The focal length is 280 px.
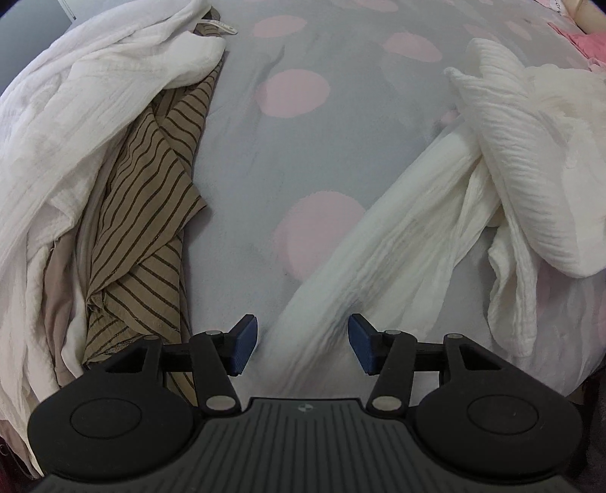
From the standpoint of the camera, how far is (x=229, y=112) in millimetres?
240

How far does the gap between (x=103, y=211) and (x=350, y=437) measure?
0.773 feet

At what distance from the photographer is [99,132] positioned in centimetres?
18.2

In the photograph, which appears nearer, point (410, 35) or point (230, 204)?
point (230, 204)

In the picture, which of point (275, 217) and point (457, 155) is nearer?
point (457, 155)

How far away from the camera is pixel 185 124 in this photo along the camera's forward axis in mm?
224

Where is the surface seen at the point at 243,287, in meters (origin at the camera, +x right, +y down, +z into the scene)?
(-0.044, 0.024, 0.199)

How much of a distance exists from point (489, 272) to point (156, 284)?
0.832 ft

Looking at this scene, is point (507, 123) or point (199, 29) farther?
point (199, 29)

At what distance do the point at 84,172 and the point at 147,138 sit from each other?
6.4 centimetres

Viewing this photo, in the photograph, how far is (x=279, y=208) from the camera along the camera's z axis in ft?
0.697

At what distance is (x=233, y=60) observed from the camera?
26.4 centimetres

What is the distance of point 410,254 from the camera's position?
0.169 meters

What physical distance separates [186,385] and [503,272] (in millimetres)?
241

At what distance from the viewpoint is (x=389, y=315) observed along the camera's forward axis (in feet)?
0.558

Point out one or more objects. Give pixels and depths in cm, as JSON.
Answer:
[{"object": "crumpled white crinkle garment", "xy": [435, 212], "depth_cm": 16.8}, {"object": "tan striped garment", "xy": [151, 212], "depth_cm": 19.1}]

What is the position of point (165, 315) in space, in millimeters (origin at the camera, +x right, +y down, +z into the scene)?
(-95, 42, 173)

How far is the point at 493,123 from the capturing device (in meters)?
0.135
